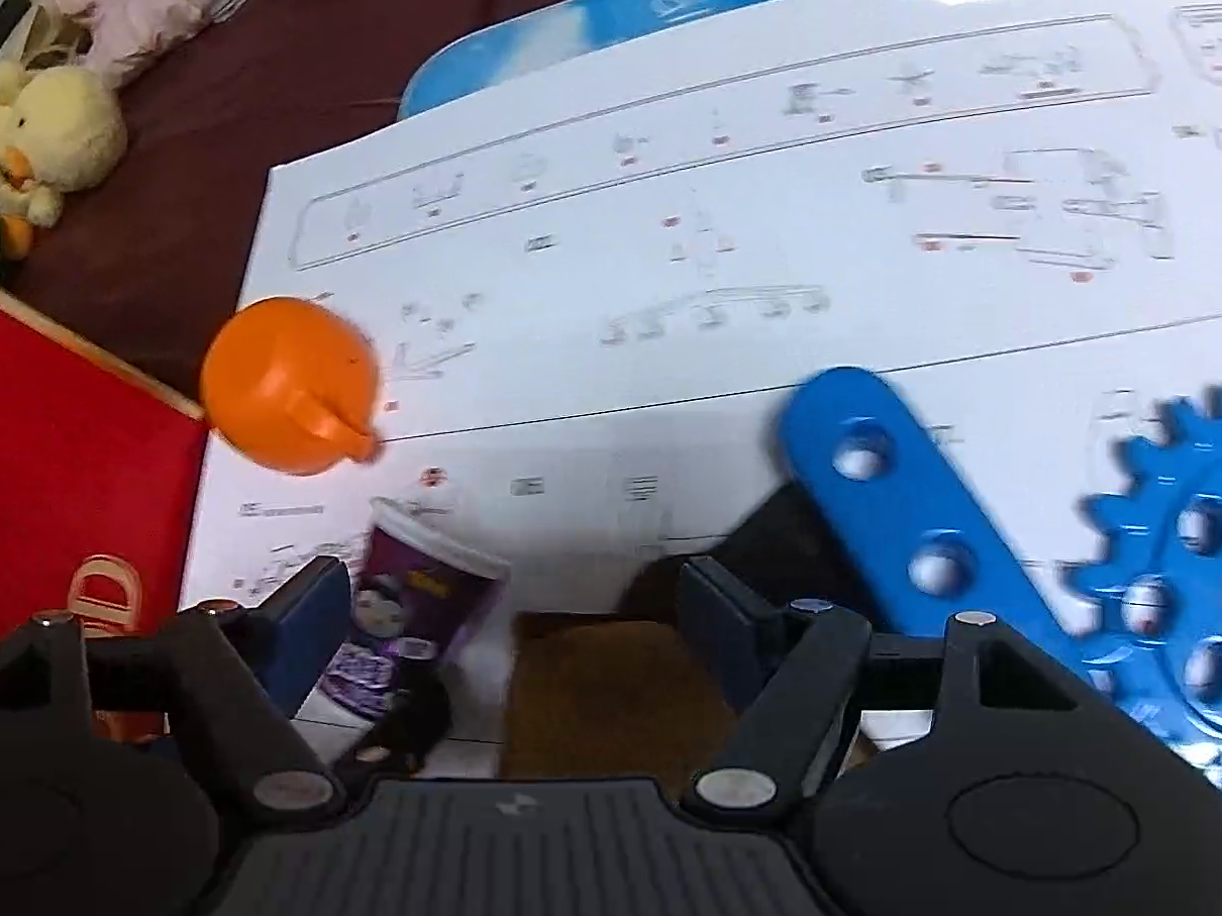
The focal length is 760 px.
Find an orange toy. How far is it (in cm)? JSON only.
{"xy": [291, 376], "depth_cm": 26.5}
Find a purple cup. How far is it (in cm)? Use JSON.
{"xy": [392, 635], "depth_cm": 21.3}
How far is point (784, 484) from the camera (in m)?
0.211
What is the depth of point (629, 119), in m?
0.299
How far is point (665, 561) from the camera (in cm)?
21.8
